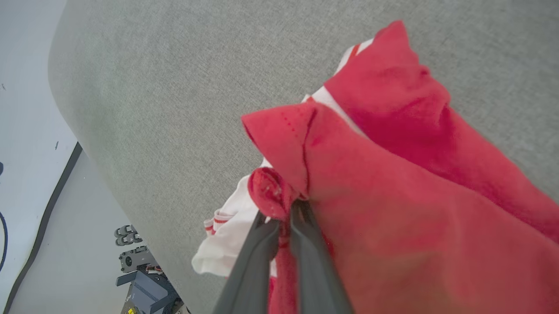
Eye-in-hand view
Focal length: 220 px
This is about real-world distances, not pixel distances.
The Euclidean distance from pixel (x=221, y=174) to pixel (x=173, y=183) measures 6 centimetres.
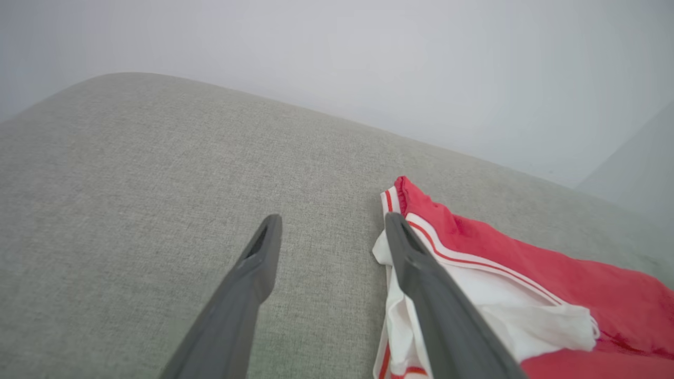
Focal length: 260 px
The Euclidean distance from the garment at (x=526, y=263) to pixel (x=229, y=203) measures 25 centimetres.
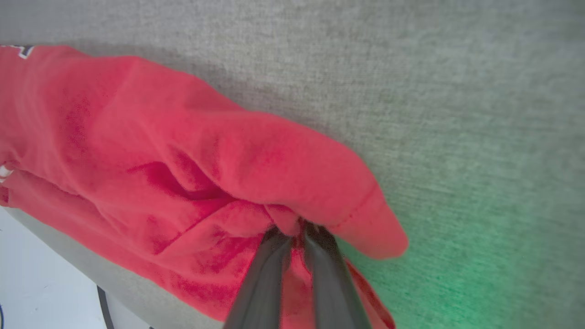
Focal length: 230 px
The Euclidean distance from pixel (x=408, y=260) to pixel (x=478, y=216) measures 3 centimetres.
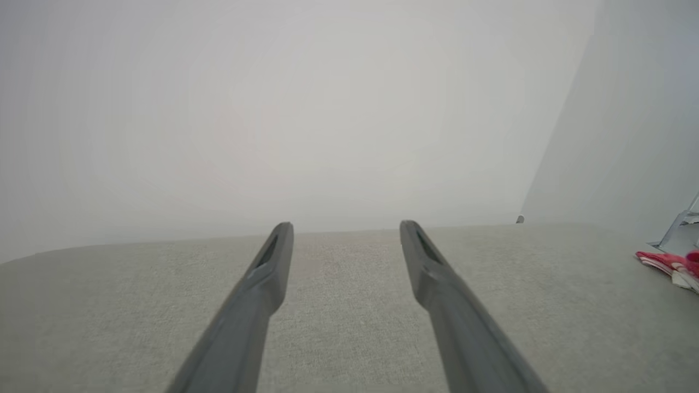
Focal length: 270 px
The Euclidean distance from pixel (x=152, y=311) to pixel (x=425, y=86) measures 52 centimetres.
